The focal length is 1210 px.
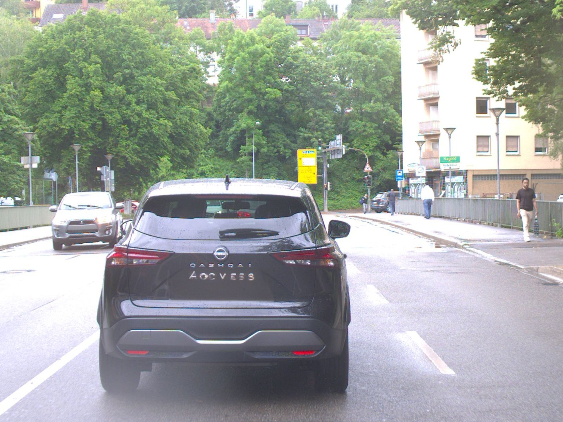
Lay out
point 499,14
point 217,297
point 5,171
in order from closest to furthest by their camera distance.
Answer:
1. point 217,297
2. point 499,14
3. point 5,171

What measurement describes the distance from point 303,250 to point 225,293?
59cm

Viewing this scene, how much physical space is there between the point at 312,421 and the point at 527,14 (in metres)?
25.0

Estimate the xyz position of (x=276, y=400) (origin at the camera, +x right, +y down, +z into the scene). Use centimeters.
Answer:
(-4, 131, 838)

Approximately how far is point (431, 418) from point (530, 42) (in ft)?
83.3

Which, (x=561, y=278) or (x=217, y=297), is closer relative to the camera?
(x=217, y=297)

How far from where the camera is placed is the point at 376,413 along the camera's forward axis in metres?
8.39

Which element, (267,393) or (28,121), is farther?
(28,121)

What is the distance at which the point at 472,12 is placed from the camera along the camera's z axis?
32.9 m

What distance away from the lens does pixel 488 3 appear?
31.4 m

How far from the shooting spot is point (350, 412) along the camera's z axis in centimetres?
839

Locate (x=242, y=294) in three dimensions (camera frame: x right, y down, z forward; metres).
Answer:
(-0.26, 0.55, 7.98)

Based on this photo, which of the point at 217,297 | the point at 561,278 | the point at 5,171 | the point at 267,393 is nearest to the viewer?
the point at 217,297

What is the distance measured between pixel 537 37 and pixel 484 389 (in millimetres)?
24346

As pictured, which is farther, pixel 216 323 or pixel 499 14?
pixel 499 14

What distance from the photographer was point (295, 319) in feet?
26.2

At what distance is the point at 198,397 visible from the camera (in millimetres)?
7986

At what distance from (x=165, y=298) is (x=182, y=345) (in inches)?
13.1

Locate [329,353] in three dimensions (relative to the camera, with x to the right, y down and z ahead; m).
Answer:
(0.32, 0.93, 7.95)

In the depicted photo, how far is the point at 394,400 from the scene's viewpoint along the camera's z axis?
28.8ft

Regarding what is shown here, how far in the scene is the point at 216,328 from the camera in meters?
8.00

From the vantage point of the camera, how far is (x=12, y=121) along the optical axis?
7788 cm

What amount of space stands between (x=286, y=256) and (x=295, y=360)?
26.9 inches
